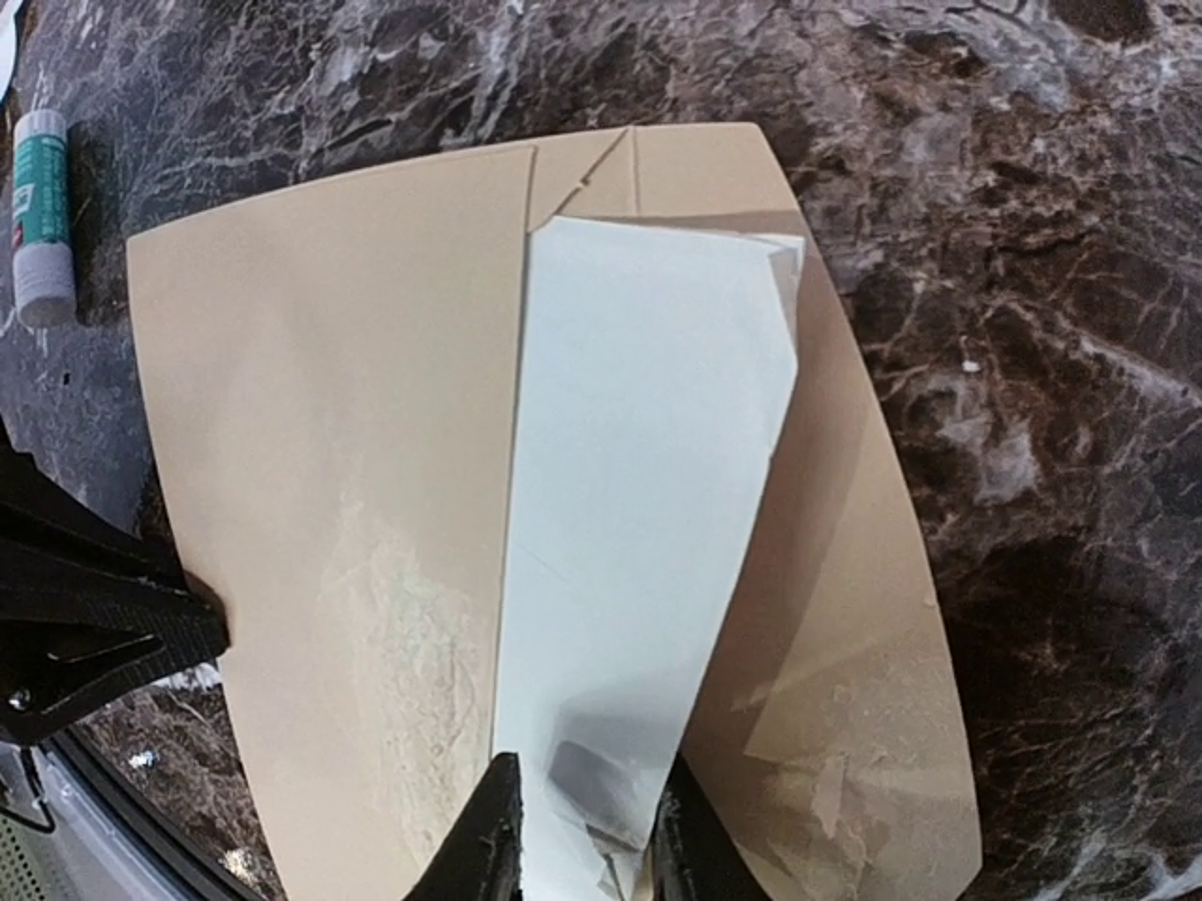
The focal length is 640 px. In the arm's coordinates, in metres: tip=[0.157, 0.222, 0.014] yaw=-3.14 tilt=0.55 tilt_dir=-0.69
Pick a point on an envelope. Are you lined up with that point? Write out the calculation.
Envelope: at (327, 327)
Where the gripper would land: (587, 776)
Gap right in the image: about -0.054 m
Gap up in the image: about 0.072 m
Image right, in the arm's axes = (cos(yaw), sin(yaw)) = (cos(-3.14), sin(-3.14)) = (-1.000, -0.002)
Image up, in the arm's axes = (-sin(yaw), cos(yaw)) = (0.002, -1.000)
Move = gap right * image right + gap up * image up = -0.054 * (-1.000, -0.002) + 0.072 * (0.002, -1.000) = (0.054, -0.072) m
Goal = tip + move = (0.157, 0.222) + (0.054, -0.072) = (0.211, 0.150) m
Distance to move = sqrt(0.054^2 + (-0.072)^2) = 0.090 m
Lined up (within 0.02 m)? 0.090 >= 0.02, so no
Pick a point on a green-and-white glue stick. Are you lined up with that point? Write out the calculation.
Green-and-white glue stick: at (44, 267)
Where the gripper would land: (587, 776)
Gap right in the image: about -0.199 m
Gap up in the image: about 0.108 m
Image right, in the arm's axes = (cos(yaw), sin(yaw)) = (cos(-3.14), sin(-3.14)) = (-1.000, -0.002)
Image up, in the arm's axes = (-sin(yaw), cos(yaw)) = (0.002, -1.000)
Move = gap right * image right + gap up * image up = -0.199 * (-1.000, -0.002) + 0.108 * (0.002, -1.000) = (0.199, -0.108) m
Goal = tip + move = (0.157, 0.222) + (0.199, -0.108) = (0.356, 0.114) m
Distance to move = sqrt(0.199^2 + (-0.108)^2) = 0.226 m
Lined up (within 0.02 m)? 0.226 >= 0.02, so no
